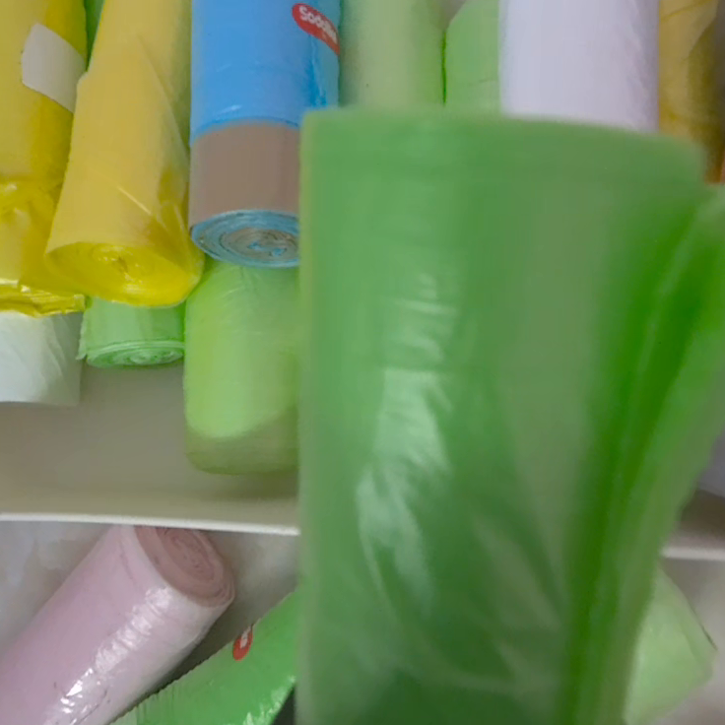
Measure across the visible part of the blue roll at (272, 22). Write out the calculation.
True span ≈ 4.5 cm
Edge pixels: (193, 21), (336, 24)
Span in the image = √((336 − 193)² + (24 − 21)²) = 143 px
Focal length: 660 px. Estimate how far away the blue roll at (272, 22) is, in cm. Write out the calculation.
Distance = focal length × true span ÷ span in the image = 660 × 4.5 ÷ 143 = 20.8 cm
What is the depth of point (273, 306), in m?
0.229
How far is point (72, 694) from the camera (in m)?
0.232
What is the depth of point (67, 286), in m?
0.229
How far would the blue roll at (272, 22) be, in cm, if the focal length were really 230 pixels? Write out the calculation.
Distance = focal length × true span ÷ span in the image = 230 × 4.5 ÷ 143 = 7.2 cm
